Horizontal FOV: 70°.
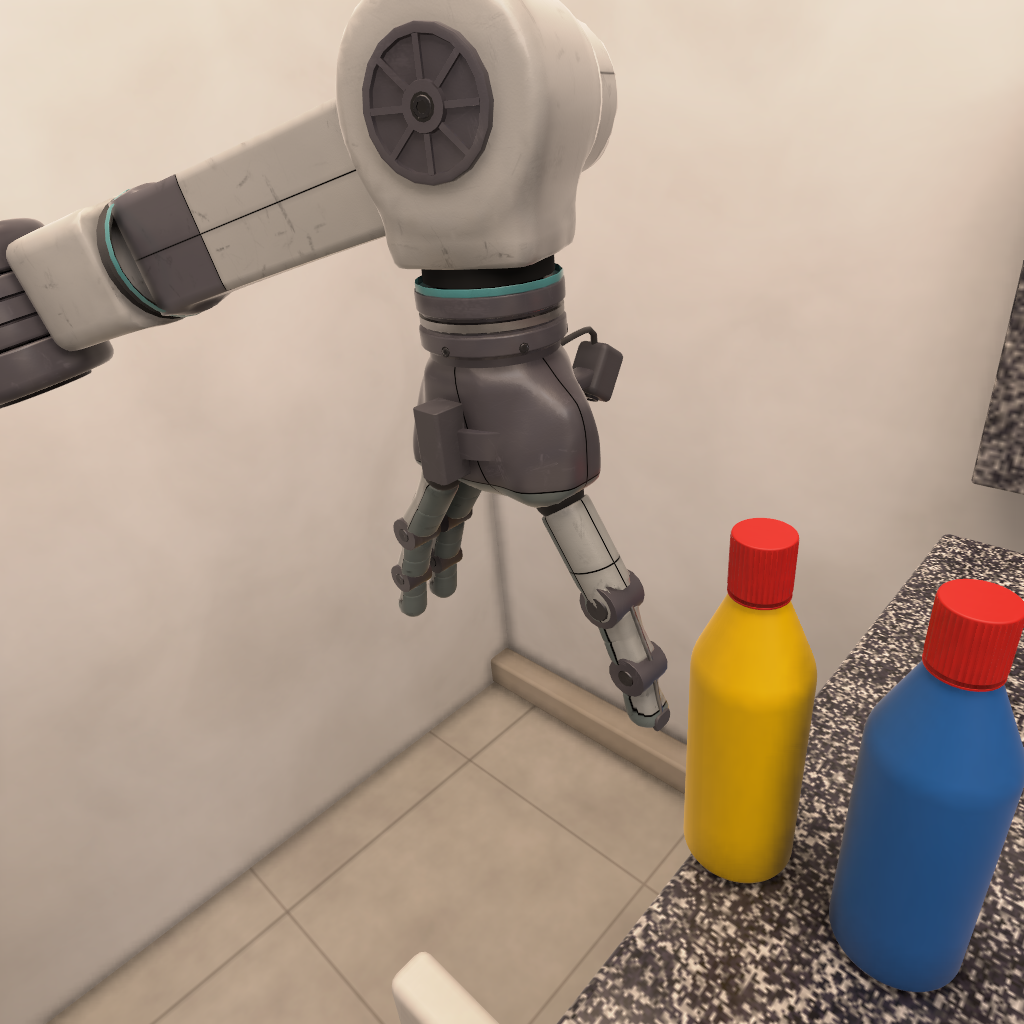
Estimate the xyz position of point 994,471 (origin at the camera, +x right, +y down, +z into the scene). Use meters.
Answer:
(0.577, -0.048, 0.874)

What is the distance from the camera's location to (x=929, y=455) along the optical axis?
3.392 feet

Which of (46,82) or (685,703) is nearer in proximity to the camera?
(46,82)

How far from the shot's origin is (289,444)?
4.375 feet

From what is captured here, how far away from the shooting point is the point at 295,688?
1498 millimetres

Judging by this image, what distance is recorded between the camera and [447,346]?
276mm

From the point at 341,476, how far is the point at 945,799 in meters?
1.24

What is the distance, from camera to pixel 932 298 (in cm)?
95.4

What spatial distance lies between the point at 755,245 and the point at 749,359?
0.568ft

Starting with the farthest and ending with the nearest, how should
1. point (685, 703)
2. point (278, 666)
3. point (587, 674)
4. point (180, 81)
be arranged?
1. point (587, 674)
2. point (685, 703)
3. point (278, 666)
4. point (180, 81)

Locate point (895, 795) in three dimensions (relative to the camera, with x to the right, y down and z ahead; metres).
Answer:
(0.183, 0.135, 0.349)

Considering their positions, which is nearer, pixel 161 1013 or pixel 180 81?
pixel 180 81

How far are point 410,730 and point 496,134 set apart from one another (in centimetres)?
171.4

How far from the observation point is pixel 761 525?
15.27 inches

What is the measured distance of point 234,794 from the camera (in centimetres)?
146.0

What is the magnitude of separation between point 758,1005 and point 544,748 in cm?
139.7

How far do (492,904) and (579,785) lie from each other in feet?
1.10

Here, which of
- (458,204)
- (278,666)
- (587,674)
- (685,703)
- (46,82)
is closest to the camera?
(458,204)

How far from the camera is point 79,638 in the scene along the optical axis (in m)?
1.16

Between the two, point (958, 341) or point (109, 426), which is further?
point (109, 426)

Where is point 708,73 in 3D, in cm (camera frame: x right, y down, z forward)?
(27.9, -62.2, 103.6)

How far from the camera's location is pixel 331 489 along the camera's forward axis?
142.8cm

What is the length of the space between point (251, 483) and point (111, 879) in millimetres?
756
